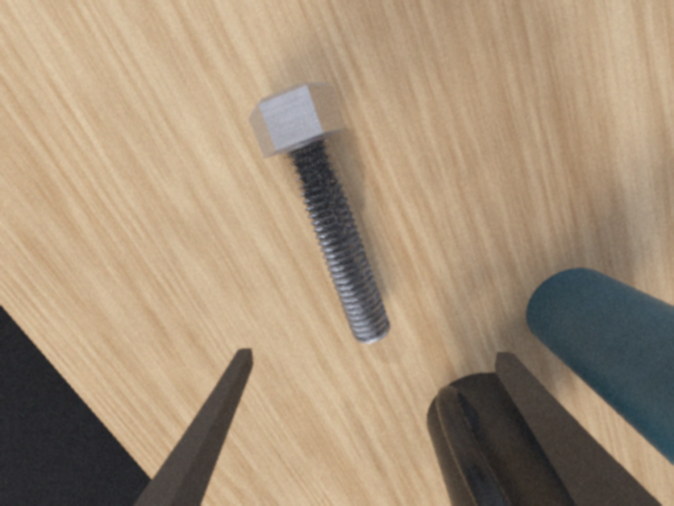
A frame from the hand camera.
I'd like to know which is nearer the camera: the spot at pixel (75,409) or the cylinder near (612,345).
The cylinder near (612,345).
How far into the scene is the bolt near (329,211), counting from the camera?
12.6 cm.
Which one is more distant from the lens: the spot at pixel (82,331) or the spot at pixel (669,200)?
The spot at pixel (82,331).
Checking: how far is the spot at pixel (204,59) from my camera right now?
12.9 cm.
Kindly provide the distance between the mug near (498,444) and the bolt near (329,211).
12.7 cm.
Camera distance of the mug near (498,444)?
13.5 cm.
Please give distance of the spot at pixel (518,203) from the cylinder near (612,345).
6.8 cm.
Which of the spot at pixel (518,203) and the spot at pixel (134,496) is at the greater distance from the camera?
The spot at pixel (134,496).
